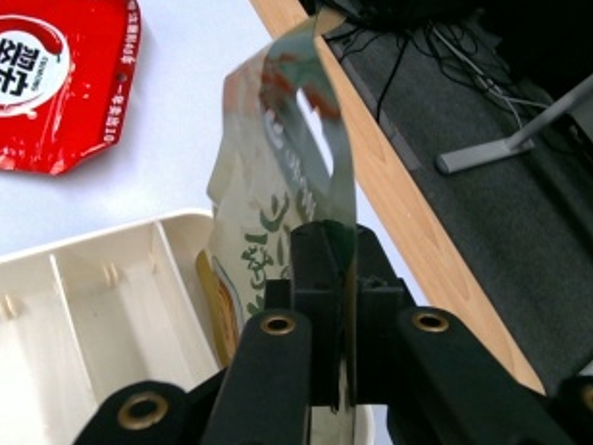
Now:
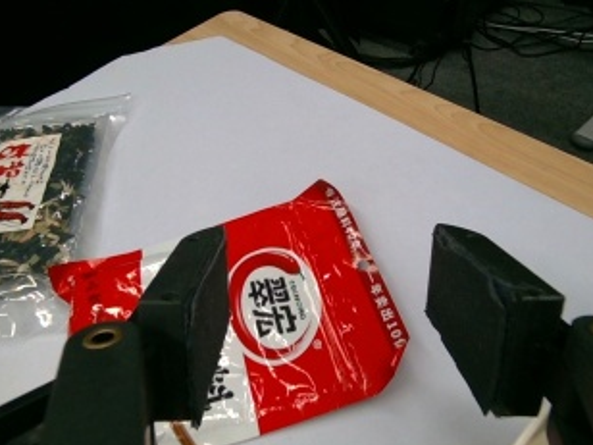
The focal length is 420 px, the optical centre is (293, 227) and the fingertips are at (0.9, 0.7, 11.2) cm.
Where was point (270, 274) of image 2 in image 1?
[28, 42]
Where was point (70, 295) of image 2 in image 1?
out of view
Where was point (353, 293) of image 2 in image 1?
[94, 93]
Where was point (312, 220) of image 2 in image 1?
[102, 22]
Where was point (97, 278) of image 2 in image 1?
out of view
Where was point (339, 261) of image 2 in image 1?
[102, 64]
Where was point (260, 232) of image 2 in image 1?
[46, 5]
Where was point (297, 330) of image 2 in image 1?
[21, 96]
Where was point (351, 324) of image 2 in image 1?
[75, 114]
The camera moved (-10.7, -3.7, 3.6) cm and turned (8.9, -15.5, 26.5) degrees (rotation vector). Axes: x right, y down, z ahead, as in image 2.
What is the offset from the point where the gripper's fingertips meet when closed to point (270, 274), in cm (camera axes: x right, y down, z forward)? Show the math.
In image 1: (28, 42)
Lens distortion: small
With the camera's turn undone = (28, 42) rotated by (-8.9, 15.5, -26.5) degrees = (139, 222)
Disparity in x = 139 - 270 = -131 px
Pixels from centre = 139 - 293 = -154 px
Depth = (focal length · move right - pixels from centre · move ahead) / disparity = (420 · (-10.7) - (-154) · 3.6) / (-131) = (-4494 - (-554.4)) / (-131) = -3939.6 / (-131) = 30.1 cm
Right of the camera = (x - centre x) · depth / focal length = (270 - 293) · 30.1 / 420 = -1.6 cm
Down from the camera = (y - centre y) · depth / focal length = (274 - 227) · 30.1 / 420 = 3.4 cm
From the fingertips = (right, down, depth) - fingertips = (-1.6, 3.4, 30.1) - (0.9, 0.7, 11.2) = (-2.5, 2.7, 18.9) cm
Between the fingers? no
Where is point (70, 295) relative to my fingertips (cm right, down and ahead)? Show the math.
In image 1: out of view, so can't triangulate
Depth ≈ 29.3 cm
Right of the camera ≈ -15.7 cm
Down from the camera ≈ 4.8 cm
From the fingertips = (right, down, depth) - fingertips = (-15.7, 4.8, 29.3) - (0.9, 0.7, 11.2) = (-16.6, 4.1, 18.1) cm
Between the fingers? no
